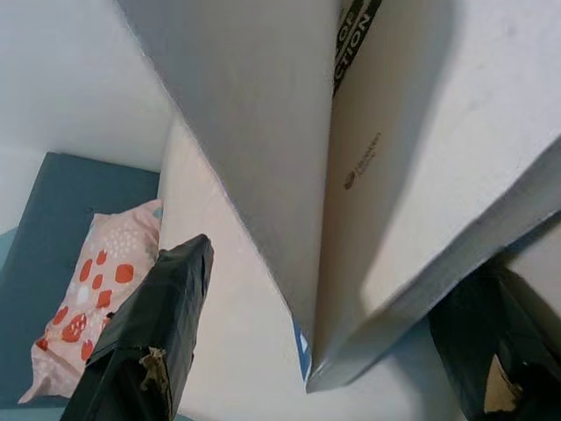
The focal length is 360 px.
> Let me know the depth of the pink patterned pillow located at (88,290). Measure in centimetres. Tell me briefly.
About 105.3 centimetres.
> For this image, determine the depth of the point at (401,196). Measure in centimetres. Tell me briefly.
Looks like 7.1 centimetres.
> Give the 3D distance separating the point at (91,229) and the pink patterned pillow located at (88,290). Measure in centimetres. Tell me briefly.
About 23.7 centimetres, straight-line.
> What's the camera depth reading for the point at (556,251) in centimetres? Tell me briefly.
Its depth is about 7.6 centimetres.
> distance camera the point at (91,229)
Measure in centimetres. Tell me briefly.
It's about 120.0 centimetres away.
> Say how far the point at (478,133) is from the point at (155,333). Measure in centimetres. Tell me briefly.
Looks like 6.9 centimetres.
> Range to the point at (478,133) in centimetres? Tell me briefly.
Estimated at 6.1 centimetres.
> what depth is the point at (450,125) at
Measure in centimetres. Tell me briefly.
It's about 6.6 centimetres away.
